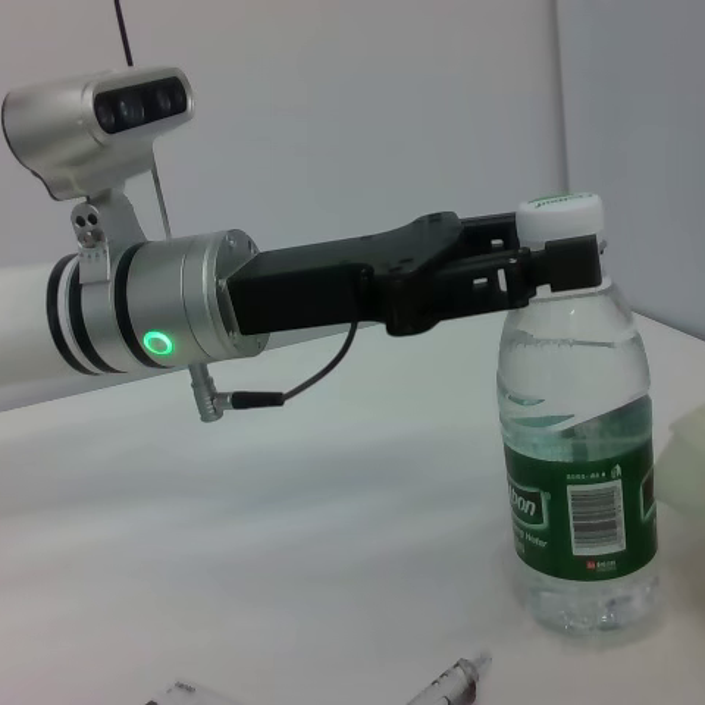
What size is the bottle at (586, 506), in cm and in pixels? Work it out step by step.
Real span: about 14.0 cm
Opposite edges: (563, 294), (600, 630)
Apparent span = sqrt((600 - 563)^2 + (630 - 294)^2) = 338 px
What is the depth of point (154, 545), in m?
0.496
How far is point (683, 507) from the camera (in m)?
0.366
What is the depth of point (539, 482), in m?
0.347
